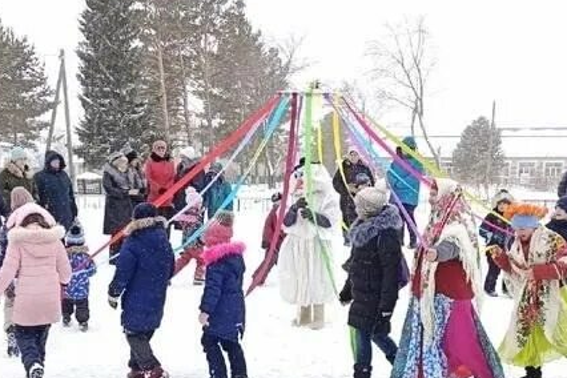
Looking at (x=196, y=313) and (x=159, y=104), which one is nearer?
(x=196, y=313)

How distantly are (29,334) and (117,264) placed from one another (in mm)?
882

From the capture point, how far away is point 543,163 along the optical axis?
7494 centimetres

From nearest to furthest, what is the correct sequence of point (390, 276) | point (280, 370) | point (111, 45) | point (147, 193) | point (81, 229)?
point (390, 276) < point (280, 370) < point (81, 229) < point (147, 193) < point (111, 45)

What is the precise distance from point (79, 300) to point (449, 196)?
12.6ft

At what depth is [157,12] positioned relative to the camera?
112 ft

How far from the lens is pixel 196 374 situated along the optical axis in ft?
18.6

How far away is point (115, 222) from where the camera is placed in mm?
10373

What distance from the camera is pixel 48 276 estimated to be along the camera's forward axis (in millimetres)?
5271

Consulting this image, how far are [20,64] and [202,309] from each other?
39691 millimetres

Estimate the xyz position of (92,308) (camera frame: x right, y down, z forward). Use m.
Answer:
(-2.20, 1.37, 8.11)

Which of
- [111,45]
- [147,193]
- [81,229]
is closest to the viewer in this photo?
[81,229]

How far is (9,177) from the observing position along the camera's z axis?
29.0 feet

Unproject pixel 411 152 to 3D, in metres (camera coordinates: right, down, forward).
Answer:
(1.23, -0.35, 6.97)

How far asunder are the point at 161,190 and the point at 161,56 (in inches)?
1015

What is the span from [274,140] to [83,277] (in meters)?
35.1

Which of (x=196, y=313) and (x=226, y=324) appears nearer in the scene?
(x=226, y=324)

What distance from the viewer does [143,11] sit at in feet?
110

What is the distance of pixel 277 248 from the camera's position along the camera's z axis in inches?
387

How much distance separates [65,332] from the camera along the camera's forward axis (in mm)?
6879

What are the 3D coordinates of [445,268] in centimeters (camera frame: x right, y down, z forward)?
(109, 54, 488)

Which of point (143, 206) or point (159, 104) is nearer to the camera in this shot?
point (143, 206)

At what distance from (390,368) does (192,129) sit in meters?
33.9
